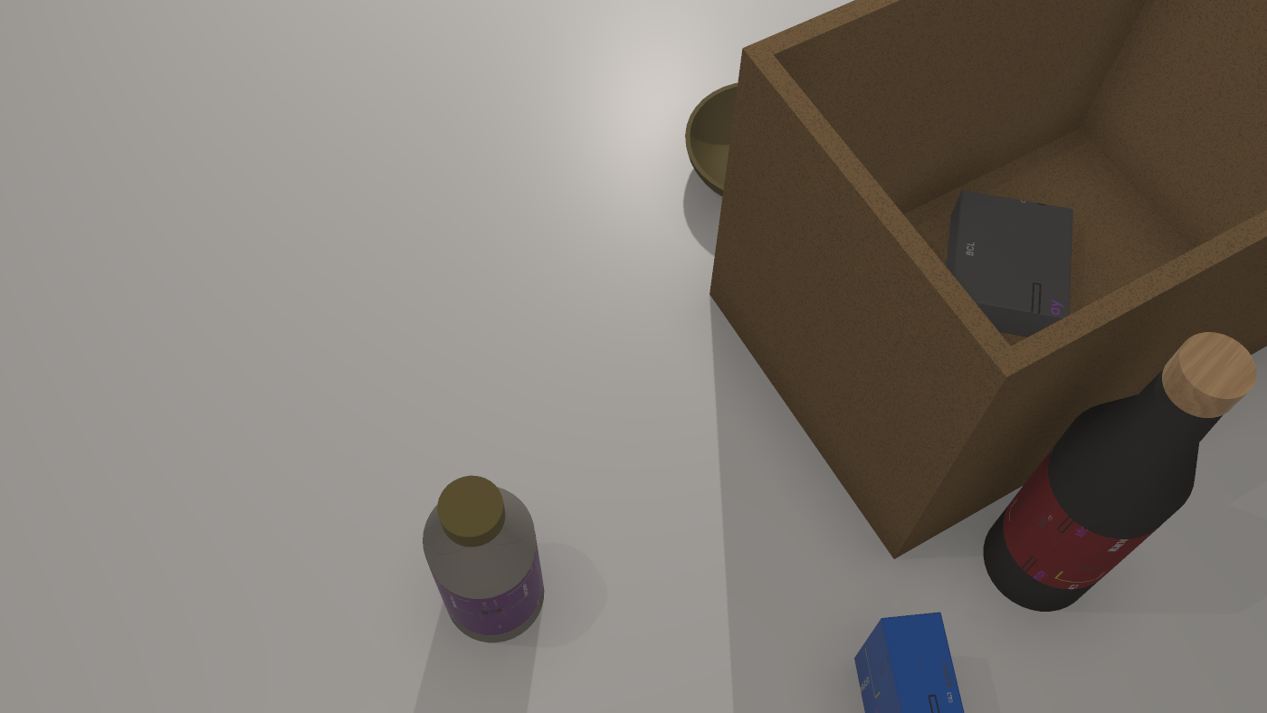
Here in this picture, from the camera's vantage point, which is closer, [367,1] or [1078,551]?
[1078,551]

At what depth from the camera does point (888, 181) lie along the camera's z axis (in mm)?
734

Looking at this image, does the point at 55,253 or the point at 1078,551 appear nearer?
the point at 1078,551

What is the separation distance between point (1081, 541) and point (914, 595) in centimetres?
11.7

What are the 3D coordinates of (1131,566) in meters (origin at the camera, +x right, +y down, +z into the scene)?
(0.280, 0.118, 0.675)

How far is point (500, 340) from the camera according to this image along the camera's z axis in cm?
73.9

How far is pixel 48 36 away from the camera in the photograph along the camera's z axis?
2.796 feet

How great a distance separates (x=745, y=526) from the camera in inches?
26.89

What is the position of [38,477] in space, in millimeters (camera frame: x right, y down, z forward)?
(-342, 70, 691)

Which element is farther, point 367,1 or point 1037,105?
point 367,1

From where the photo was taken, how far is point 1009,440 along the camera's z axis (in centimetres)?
57.9

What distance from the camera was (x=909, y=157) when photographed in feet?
2.37

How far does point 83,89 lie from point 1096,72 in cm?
67.8

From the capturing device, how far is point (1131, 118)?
77.3 cm

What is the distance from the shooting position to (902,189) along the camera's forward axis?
2.474 ft

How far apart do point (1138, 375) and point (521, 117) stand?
16.99 inches
